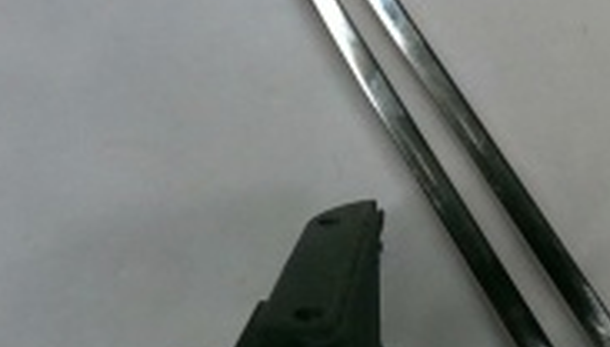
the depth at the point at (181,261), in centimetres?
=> 12.0
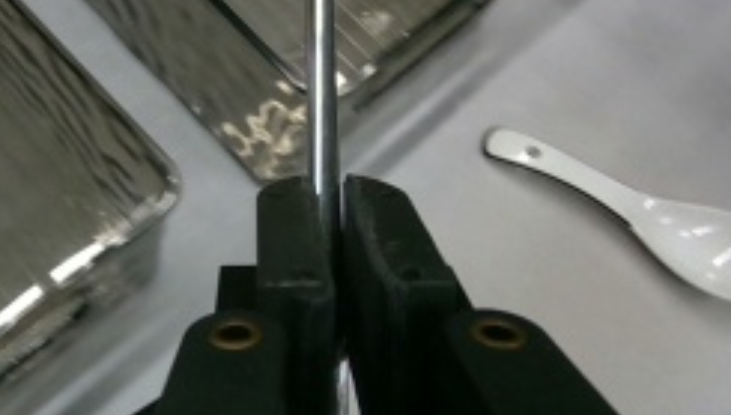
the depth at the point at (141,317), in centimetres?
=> 22.3
